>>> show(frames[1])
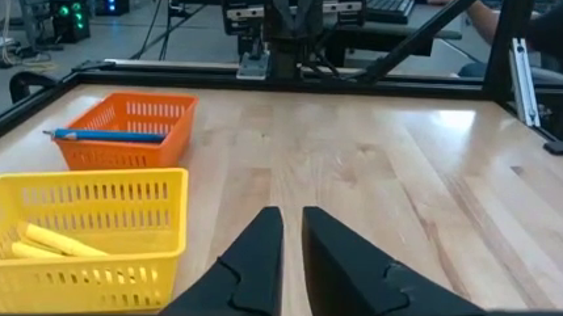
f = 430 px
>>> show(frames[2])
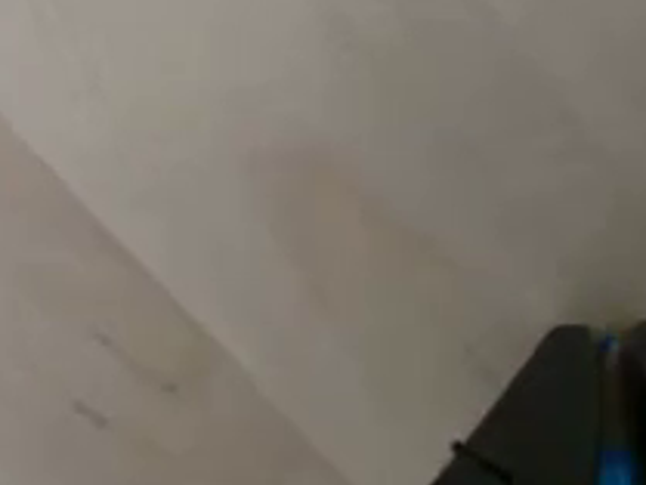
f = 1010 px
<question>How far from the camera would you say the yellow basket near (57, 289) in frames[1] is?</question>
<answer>25.9 cm</answer>
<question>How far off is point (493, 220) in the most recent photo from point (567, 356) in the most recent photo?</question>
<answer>1.5 cm</answer>
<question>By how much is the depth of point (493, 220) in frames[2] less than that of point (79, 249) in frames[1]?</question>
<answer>21.4 cm</answer>
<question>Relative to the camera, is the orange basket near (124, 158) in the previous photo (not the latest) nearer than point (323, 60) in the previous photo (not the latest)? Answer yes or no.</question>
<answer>yes</answer>
